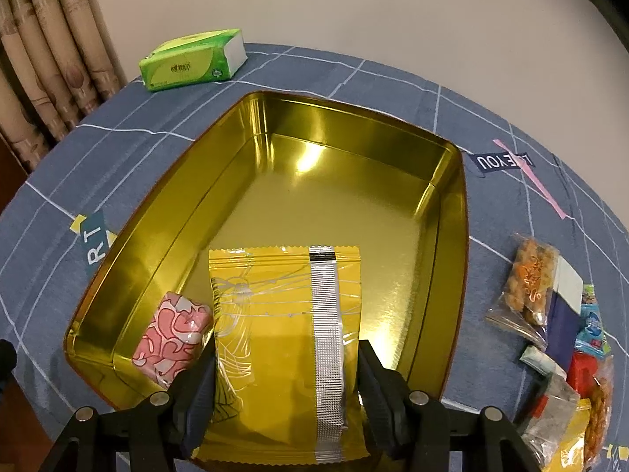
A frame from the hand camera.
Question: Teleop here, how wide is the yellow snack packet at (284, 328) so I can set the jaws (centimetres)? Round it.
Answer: 6 centimetres

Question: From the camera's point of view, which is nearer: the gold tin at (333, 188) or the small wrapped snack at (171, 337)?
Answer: the small wrapped snack

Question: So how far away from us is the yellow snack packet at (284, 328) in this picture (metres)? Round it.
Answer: 0.11 metres

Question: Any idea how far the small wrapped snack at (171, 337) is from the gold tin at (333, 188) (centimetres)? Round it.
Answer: 15 centimetres

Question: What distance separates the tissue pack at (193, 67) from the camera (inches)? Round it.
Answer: 10 inches

